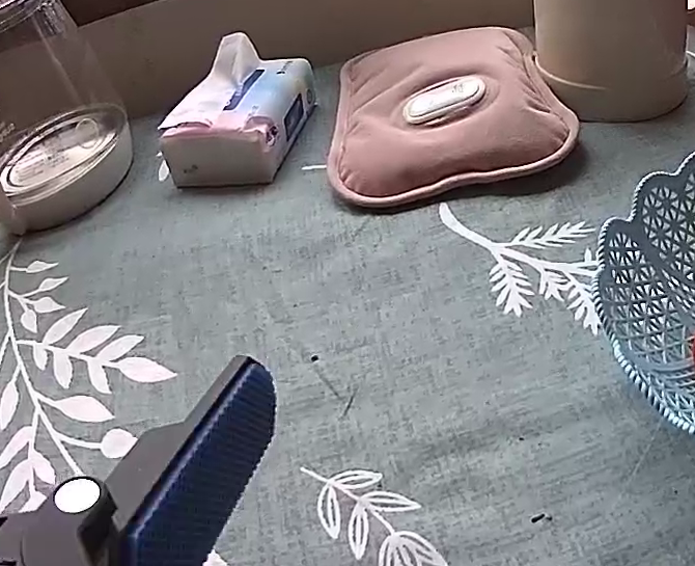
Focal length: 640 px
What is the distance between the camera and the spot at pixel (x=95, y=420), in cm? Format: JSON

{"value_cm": 33.3}

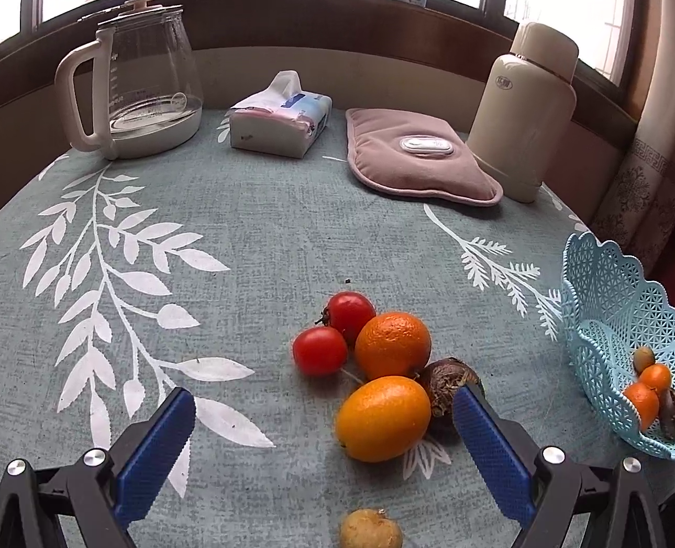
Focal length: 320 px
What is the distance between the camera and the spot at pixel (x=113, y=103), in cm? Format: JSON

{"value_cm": 28.5}

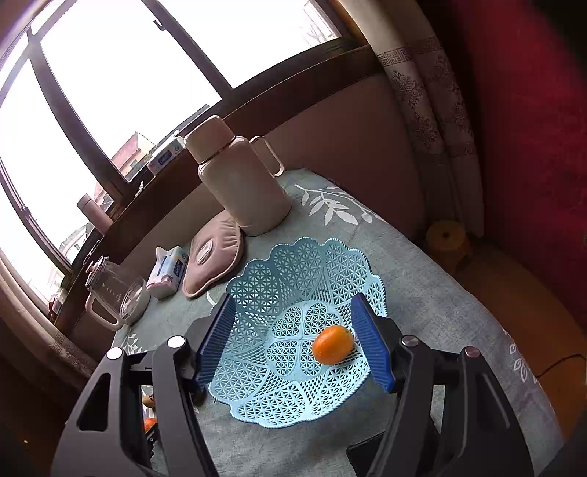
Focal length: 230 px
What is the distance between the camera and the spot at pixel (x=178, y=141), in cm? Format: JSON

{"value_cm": 55.2}

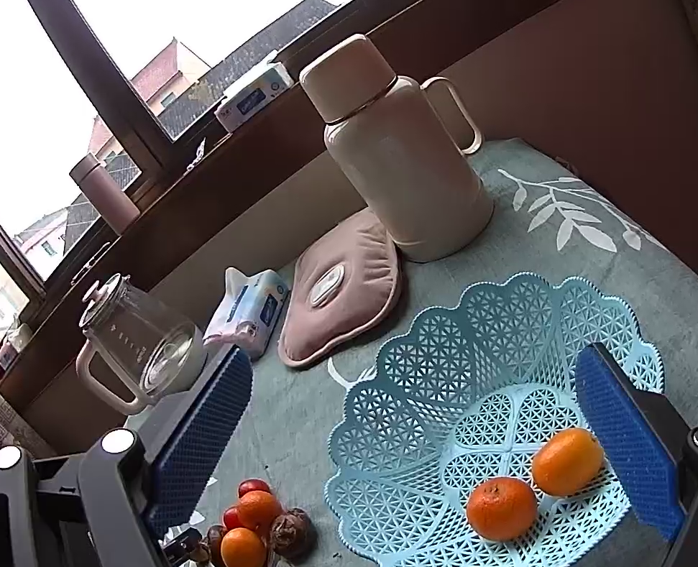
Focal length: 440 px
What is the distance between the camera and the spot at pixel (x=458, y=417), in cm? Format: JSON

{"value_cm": 31.2}

